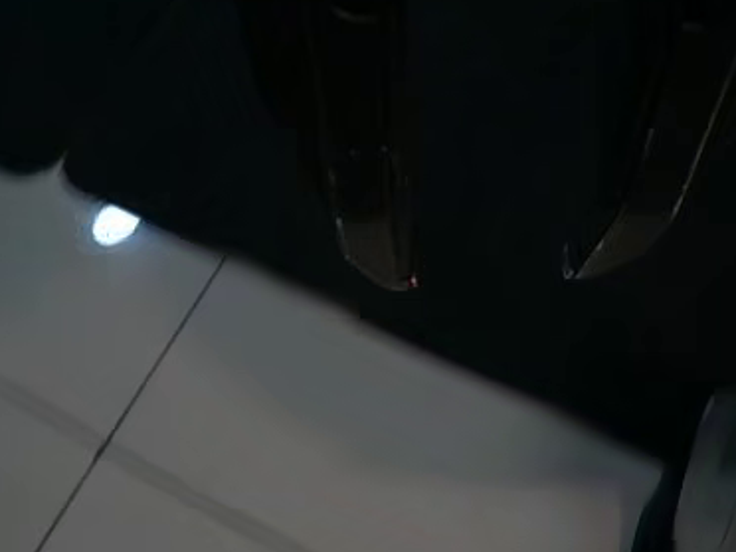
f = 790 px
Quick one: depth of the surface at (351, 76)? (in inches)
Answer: 2.9 inches
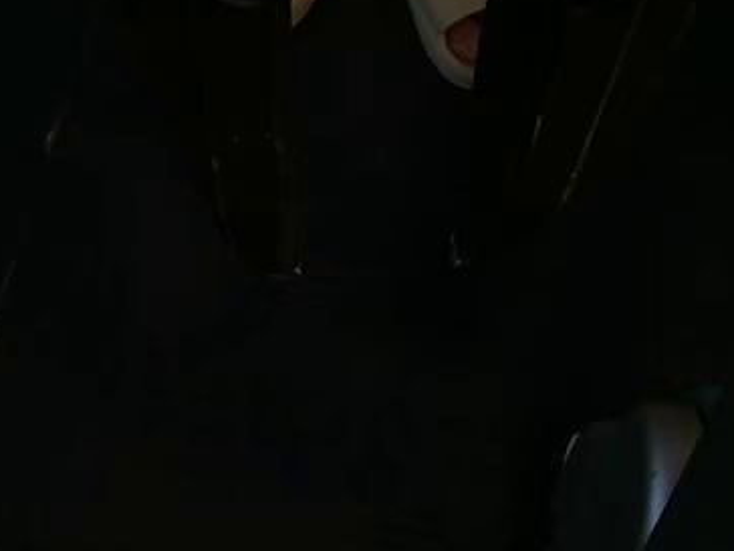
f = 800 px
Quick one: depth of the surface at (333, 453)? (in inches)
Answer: 21.9 inches
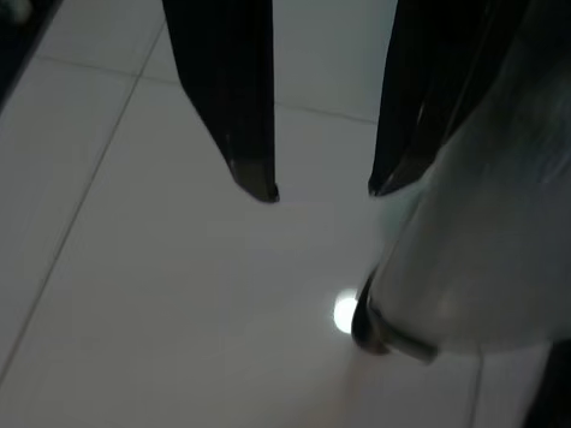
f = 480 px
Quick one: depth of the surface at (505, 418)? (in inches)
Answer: 20.6 inches
